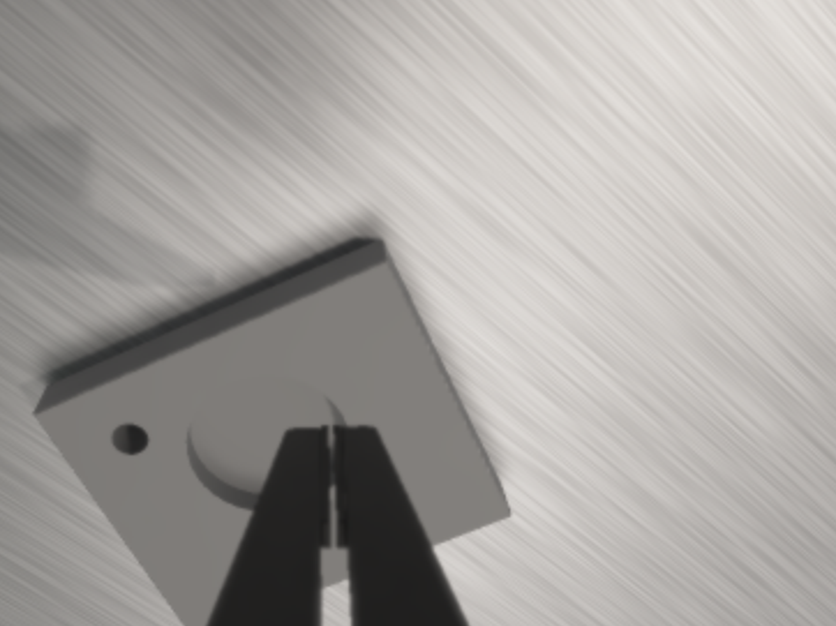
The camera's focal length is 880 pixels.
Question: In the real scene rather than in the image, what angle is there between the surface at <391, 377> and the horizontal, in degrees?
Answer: 0

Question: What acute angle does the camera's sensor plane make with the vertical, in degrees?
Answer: 62

